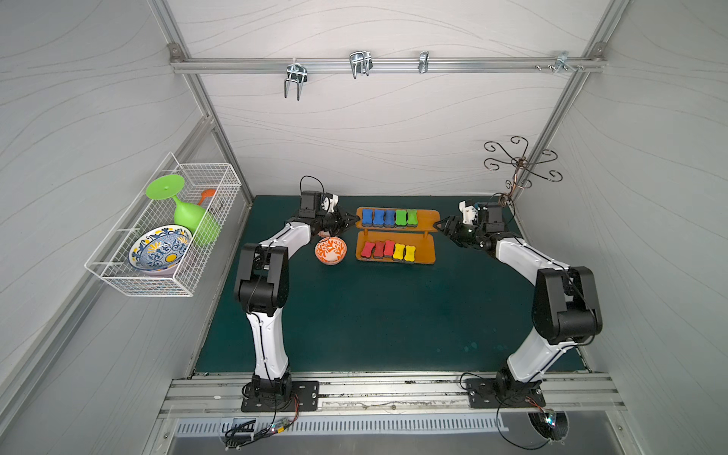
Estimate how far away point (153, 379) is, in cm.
71.1
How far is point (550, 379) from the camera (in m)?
0.796
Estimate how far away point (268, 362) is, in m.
0.621
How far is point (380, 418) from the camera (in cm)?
72.6
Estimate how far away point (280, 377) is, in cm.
64.6
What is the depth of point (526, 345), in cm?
60.1
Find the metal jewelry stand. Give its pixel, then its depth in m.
(521, 167), 0.894 m
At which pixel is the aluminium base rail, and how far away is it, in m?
(339, 396), 0.767 m
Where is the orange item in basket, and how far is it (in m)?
(206, 193), 0.788 m
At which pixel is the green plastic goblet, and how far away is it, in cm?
(167, 187), 59.2 cm
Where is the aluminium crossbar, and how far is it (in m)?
(555, 65), 0.793 m
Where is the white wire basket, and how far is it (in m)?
(173, 234), 0.640 m
